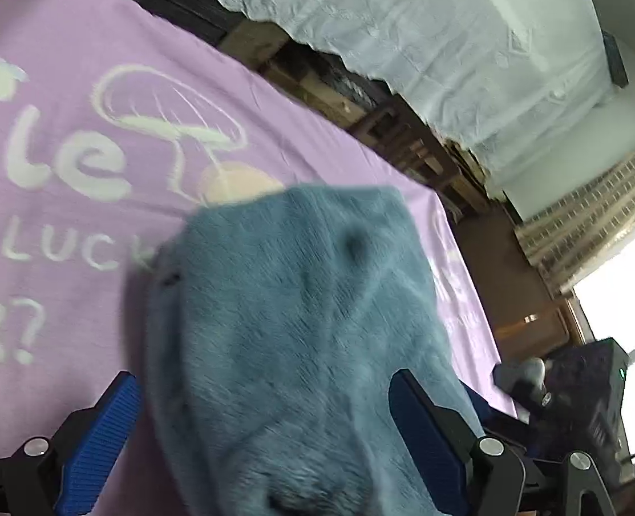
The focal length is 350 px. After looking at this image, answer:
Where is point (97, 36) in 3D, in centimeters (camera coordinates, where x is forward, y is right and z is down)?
(23.1, -19.2, -21.2)

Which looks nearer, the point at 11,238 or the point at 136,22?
the point at 11,238

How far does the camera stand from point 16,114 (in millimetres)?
141

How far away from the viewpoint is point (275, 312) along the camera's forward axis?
0.434ft

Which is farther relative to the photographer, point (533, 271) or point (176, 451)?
point (533, 271)

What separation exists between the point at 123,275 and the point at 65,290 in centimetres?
3.4

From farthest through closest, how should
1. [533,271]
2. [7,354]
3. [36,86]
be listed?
[533,271] → [36,86] → [7,354]

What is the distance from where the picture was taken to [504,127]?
1291 mm

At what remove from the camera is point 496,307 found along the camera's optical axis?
1.504 m

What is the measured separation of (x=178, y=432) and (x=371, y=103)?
1.272 meters

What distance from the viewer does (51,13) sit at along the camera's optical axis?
186mm

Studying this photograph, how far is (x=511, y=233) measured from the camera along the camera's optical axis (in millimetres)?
1567

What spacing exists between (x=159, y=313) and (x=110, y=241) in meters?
0.057

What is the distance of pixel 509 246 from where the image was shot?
1.560m

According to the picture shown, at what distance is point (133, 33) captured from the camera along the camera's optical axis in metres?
0.281

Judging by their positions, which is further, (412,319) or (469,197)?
(469,197)

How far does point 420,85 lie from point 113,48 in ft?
3.660

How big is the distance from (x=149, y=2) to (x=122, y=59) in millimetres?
790

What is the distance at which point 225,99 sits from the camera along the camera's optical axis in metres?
0.354

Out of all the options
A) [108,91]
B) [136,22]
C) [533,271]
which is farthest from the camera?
[533,271]

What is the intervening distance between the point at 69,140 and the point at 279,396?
0.196 meters

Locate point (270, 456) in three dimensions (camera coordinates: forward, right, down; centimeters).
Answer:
(9.3, -1.2, 6.0)

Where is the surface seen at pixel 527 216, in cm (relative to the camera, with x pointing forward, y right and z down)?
(154.4, 107.2, -22.2)
